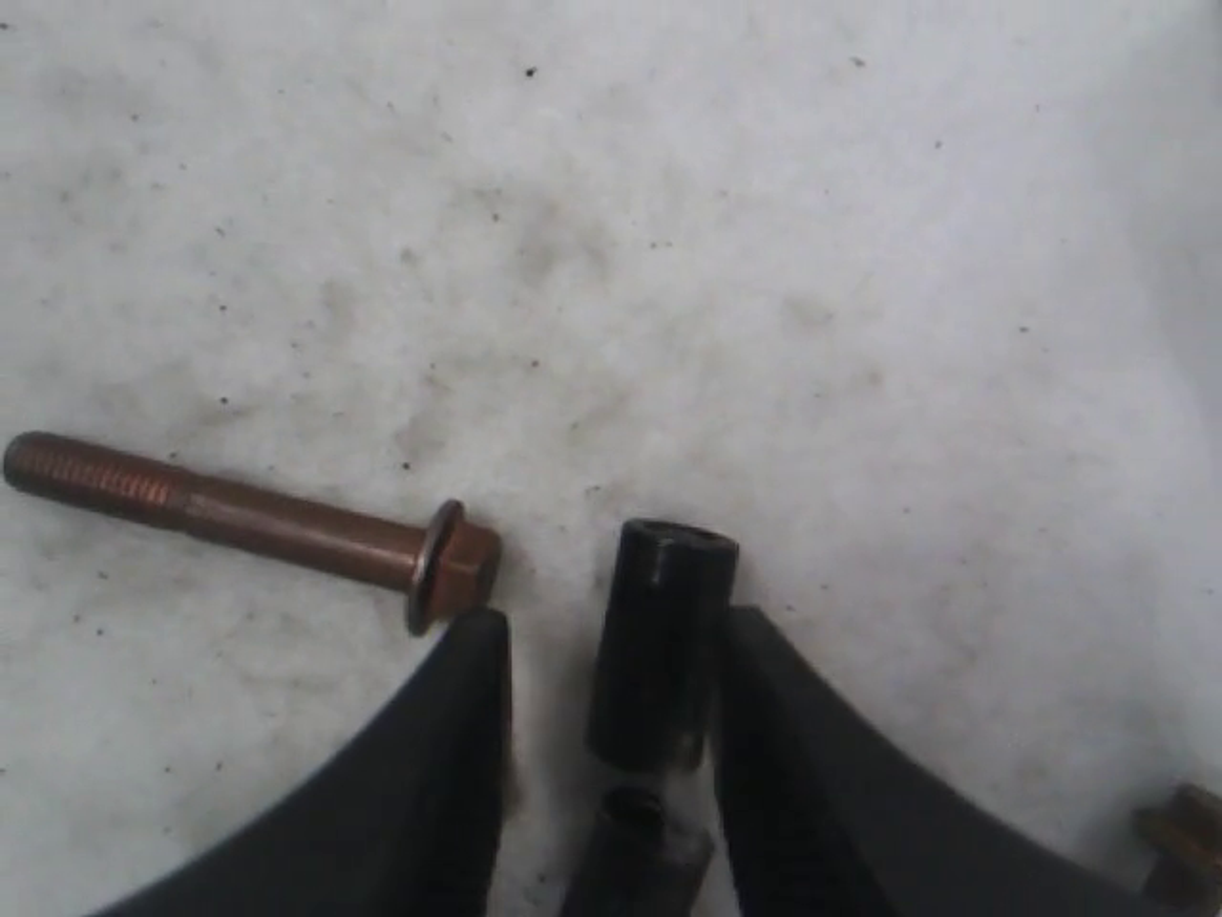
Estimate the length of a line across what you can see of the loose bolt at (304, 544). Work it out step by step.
Actual span ≈ 6.5 cm
Edges: (71, 505), (494, 577)
Span in the image = sqrt((494 - 71)^2 + (577 - 505)^2) = 429 px
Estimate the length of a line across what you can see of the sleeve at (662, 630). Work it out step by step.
Actual span ≈ 3.5 cm
Edges: (636, 772), (683, 526)
Span in the image = sqrt((683 - 636)^2 + (772 - 526)^2) = 250 px
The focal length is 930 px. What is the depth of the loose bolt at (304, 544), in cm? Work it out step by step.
Distance = focal length * actual span / span in the image = 930 * 6.5 / 429 = 14.1 cm
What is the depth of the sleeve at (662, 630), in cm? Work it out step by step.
Distance = focal length * actual span / span in the image = 930 * 3.5 / 250 = 13.0 cm
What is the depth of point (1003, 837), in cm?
7.0
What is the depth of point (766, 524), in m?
0.15
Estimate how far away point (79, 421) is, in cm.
14.6
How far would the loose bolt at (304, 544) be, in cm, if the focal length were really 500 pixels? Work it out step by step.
Distance = focal length * actual span / span in the image = 500 * 6.5 / 429 = 7.6 cm
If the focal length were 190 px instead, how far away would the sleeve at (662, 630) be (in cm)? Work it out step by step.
Distance = focal length * actual span / span in the image = 190 * 3.5 / 250 = 2.7 cm
